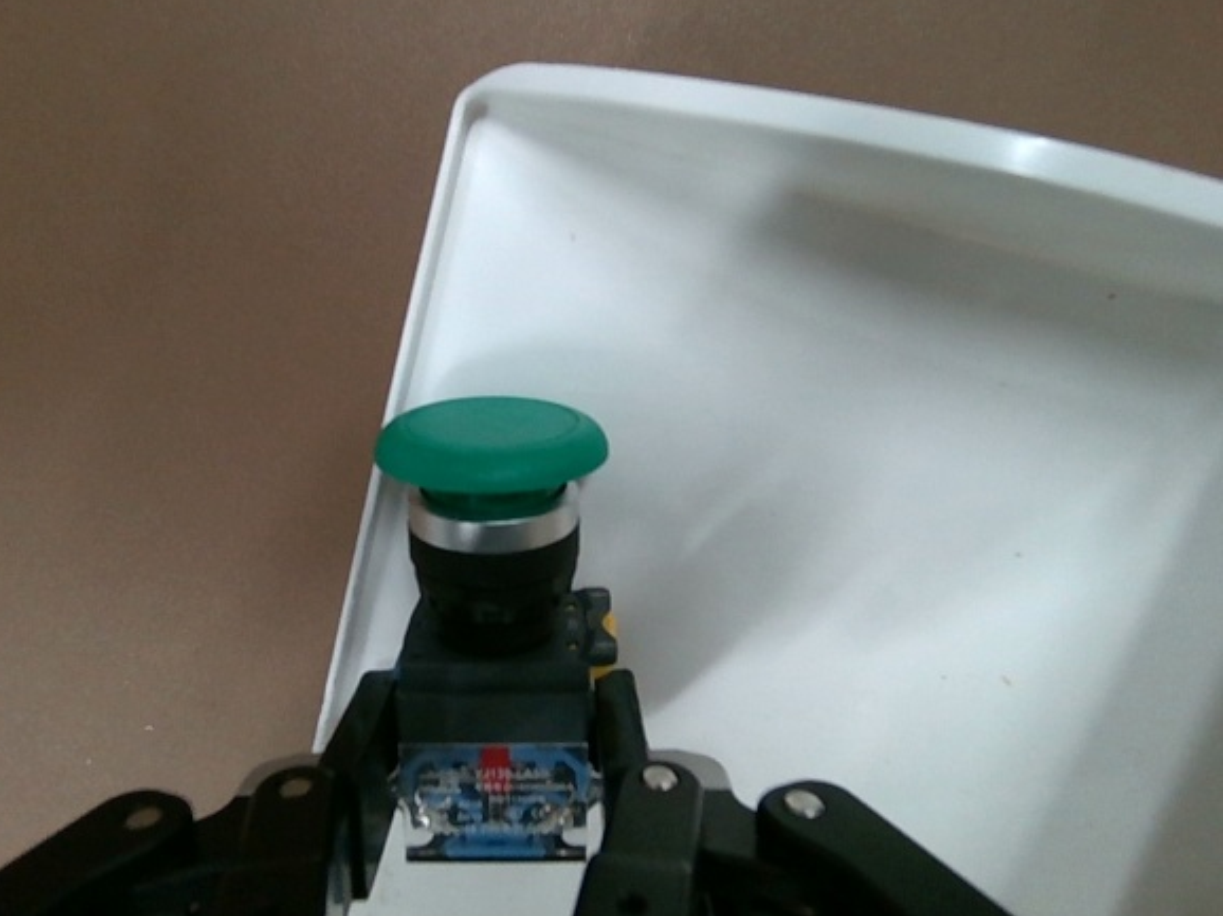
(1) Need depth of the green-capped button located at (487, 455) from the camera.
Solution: Depth: 13.4 cm.
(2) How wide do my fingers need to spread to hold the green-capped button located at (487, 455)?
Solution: 4.0 cm
